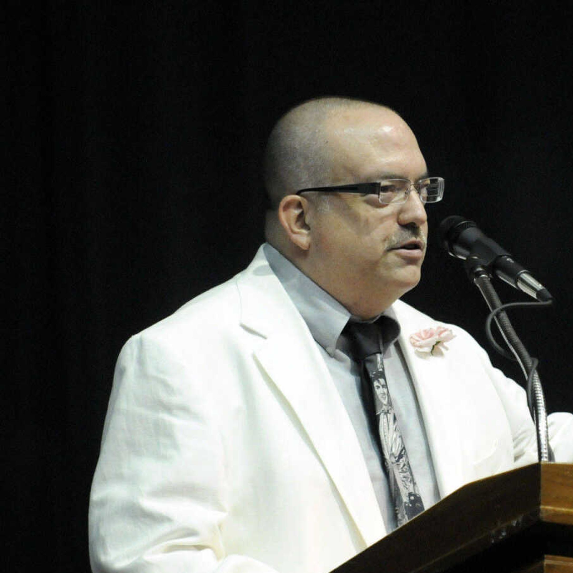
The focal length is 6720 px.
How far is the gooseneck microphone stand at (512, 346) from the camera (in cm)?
730.1
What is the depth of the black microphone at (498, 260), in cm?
737.2
